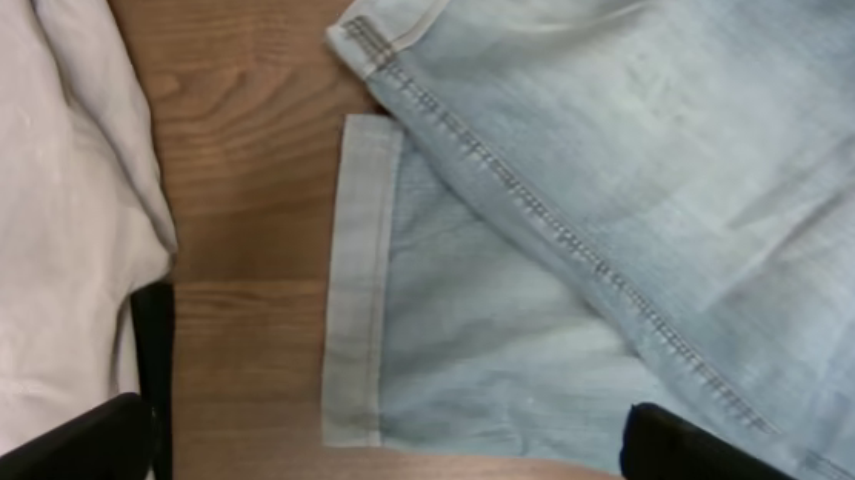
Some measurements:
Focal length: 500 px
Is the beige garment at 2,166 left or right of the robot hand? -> left
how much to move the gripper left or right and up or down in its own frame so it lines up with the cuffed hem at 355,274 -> left by 20 millimeters, then down by 77 millimeters
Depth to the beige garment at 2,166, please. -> 260 millimeters
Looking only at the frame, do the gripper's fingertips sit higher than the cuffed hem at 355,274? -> no
